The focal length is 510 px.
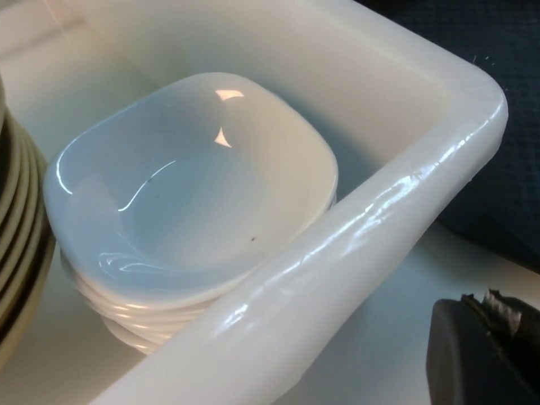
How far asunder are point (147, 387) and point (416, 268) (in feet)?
0.724

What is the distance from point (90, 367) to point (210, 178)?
134mm

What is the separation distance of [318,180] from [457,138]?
0.068 meters

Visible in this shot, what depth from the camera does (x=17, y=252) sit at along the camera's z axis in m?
0.217

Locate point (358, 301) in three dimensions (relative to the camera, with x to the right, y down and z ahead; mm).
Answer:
(29, 33, 169)

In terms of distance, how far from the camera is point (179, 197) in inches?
10.36

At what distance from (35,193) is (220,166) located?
0.296 feet

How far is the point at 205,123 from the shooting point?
0.922 ft

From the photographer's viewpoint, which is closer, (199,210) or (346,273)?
(346,273)

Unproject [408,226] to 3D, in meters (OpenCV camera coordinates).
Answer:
(0.049, 0.009, 0.178)

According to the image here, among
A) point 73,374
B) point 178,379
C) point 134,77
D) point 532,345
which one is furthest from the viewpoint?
point 134,77

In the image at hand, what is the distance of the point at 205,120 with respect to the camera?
0.921ft

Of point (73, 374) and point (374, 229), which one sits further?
point (73, 374)

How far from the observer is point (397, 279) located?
0.319 m

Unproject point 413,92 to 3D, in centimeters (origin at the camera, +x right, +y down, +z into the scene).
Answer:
(6.3, -4.9, 22.4)

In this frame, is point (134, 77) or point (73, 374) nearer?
point (73, 374)

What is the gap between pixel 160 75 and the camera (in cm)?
42.9

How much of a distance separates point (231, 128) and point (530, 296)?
0.205 metres

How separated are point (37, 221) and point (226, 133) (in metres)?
0.105

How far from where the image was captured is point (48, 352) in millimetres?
307

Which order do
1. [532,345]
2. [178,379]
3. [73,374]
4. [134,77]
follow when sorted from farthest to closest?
[134,77]
[73,374]
[178,379]
[532,345]

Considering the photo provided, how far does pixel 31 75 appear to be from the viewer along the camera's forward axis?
0.467 metres

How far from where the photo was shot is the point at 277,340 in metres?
0.153
